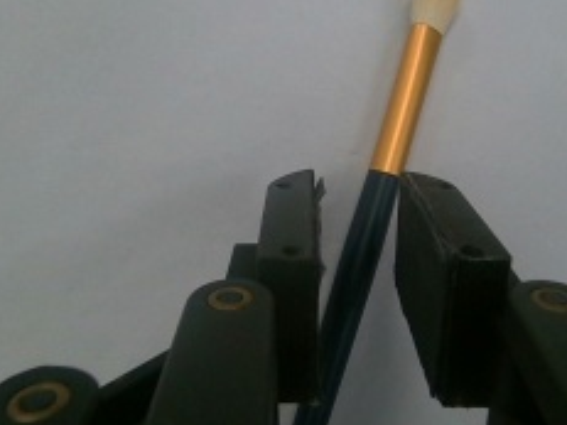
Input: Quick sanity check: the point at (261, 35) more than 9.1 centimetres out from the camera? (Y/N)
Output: Y
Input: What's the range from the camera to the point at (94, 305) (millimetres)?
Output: Roughly 117 millimetres.
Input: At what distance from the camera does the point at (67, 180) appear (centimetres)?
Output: 11.9 centimetres from the camera.
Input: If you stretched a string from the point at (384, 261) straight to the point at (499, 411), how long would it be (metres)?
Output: Straight line: 0.038 metres.
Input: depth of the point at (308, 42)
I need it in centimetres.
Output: The point at (308, 42) sits about 12.3 centimetres away.
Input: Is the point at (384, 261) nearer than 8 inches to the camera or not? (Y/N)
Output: Y
